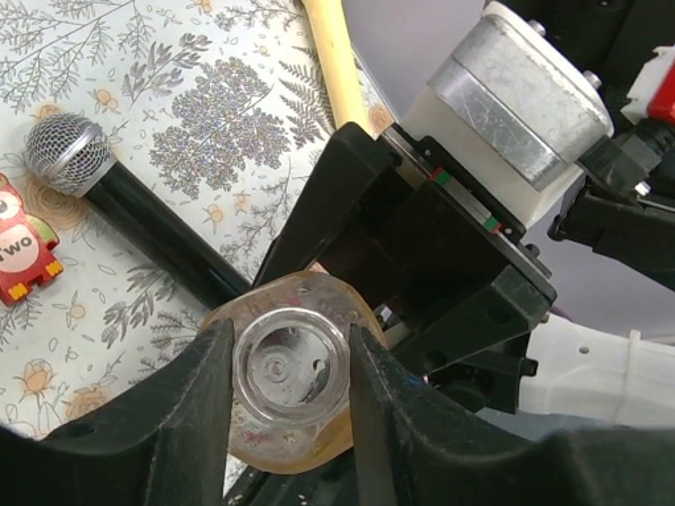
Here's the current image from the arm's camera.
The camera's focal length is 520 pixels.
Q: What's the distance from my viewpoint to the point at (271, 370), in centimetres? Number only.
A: 14.7
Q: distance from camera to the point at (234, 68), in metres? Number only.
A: 0.463
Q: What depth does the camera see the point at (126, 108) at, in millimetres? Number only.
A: 382
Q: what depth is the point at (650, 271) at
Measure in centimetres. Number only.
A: 25.1
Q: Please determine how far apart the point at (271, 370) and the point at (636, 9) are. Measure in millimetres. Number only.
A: 178
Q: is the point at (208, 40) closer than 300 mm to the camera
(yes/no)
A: No.
